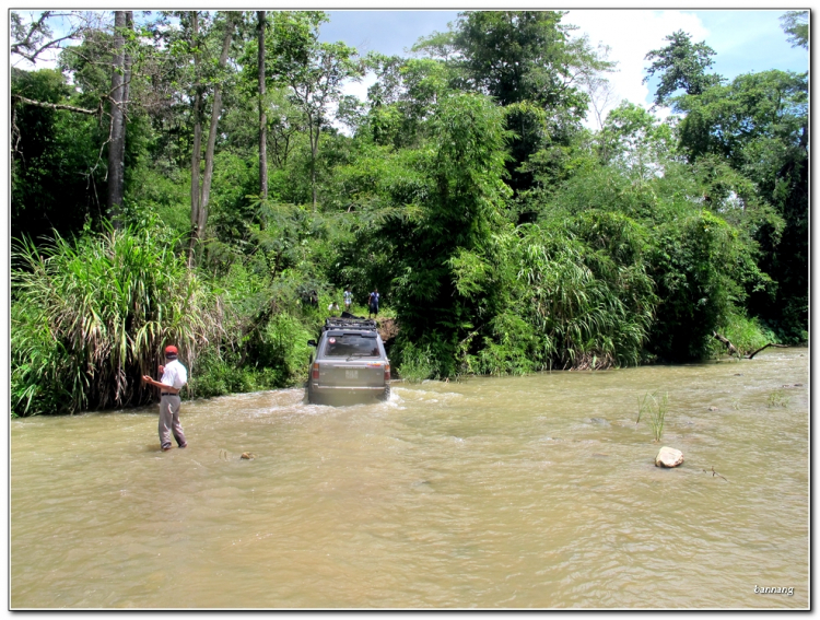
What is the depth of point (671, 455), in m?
7.422
